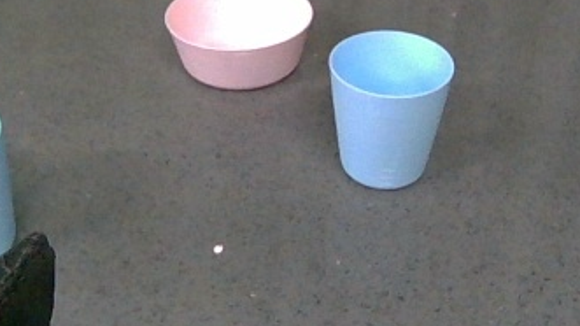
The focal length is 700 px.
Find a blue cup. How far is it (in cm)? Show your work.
Position in the image: (393, 76)
Opposite edges: (391, 32), (391, 188)
Apparent size = 188 - 32 = 156 px
Physical size ≈ 10.3 cm
Distance = focal length × physical size / apparent size = 700 × 10.3 / 156 = 46.2 cm
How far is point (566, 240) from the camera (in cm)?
41.7
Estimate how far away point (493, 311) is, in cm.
37.3
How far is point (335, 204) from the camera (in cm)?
44.5
